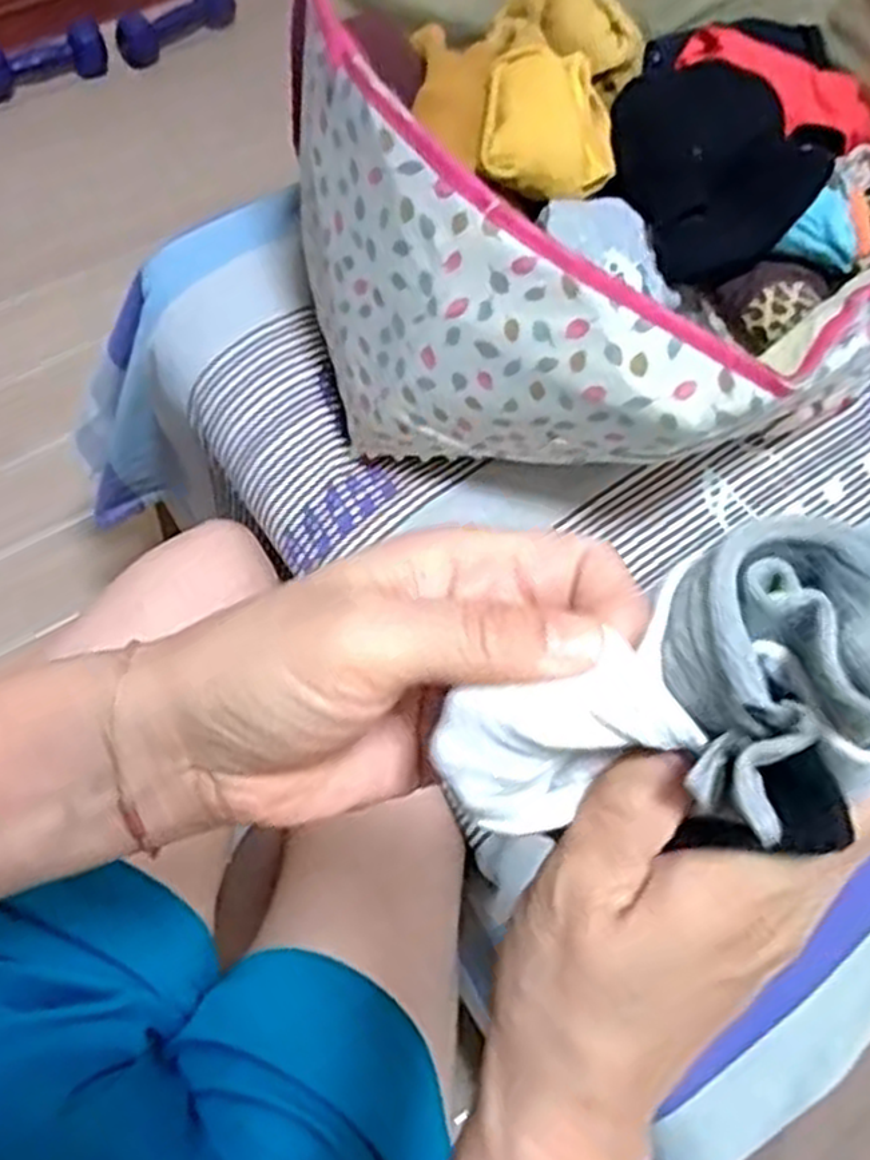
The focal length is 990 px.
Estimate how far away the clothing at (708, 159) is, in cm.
58.6
